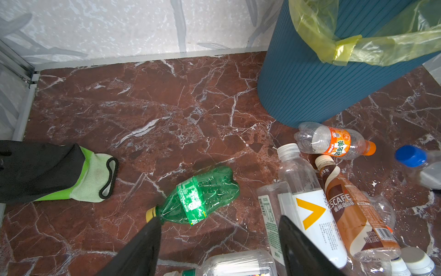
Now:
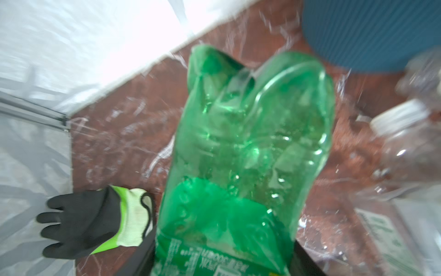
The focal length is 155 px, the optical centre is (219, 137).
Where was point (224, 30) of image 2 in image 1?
[209, 61]
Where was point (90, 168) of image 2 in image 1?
[54, 125]
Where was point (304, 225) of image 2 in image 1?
[228, 204]
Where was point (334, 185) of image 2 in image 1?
[251, 183]
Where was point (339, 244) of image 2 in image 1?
[245, 218]
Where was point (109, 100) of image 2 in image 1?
[93, 72]
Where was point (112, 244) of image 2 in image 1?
[62, 195]
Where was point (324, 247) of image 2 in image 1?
[236, 219]
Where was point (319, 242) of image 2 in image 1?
[234, 215]
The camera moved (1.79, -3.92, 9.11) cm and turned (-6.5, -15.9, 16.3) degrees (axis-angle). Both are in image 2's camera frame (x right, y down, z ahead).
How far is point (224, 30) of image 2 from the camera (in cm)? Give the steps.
Same point in image 1: (209, 61)
Lens distortion: small, but non-square pixels can throw off triangulation
Depth ≈ 31.3 cm
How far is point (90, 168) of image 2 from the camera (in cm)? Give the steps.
Same point in image 1: (54, 125)
Lens distortion: small
With the camera's turn undone = (54, 125) rotated by (6.5, 15.9, -16.3) degrees = (126, 144)
Shift in x = 126 − 90 = 36 px
Pixels from centre = 126 − 219 = -93 px
Depth = (focal length × move right − pixels from centre × move ahead) ÷ shift = (155 × 1.79 − (-93) × 9.11) ÷ 36 = (277.45 − (-847.23)) ÷ 36 = 1124.68 ÷ 36 = 31.2 cm
